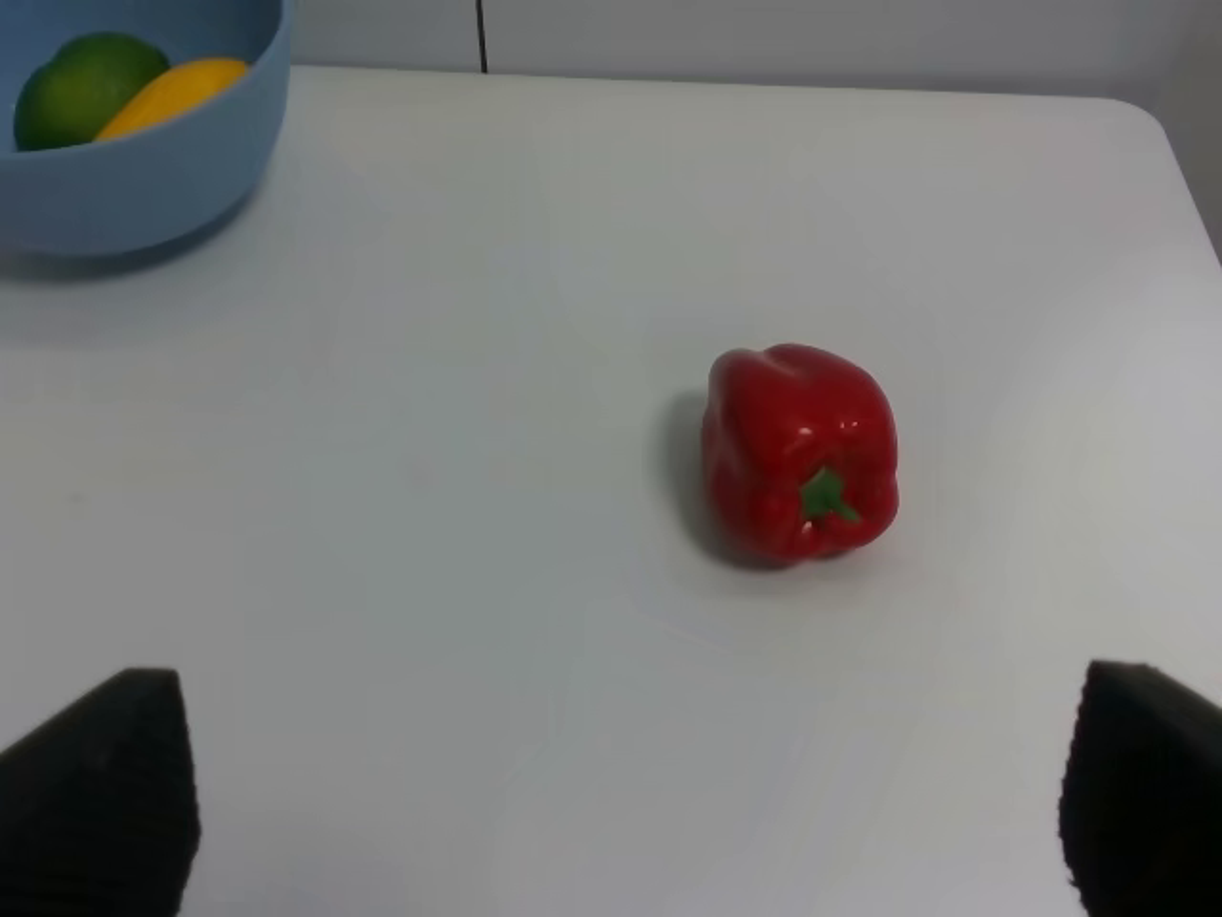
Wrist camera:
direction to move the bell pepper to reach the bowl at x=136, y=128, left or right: left
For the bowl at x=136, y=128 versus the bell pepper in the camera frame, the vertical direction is up.
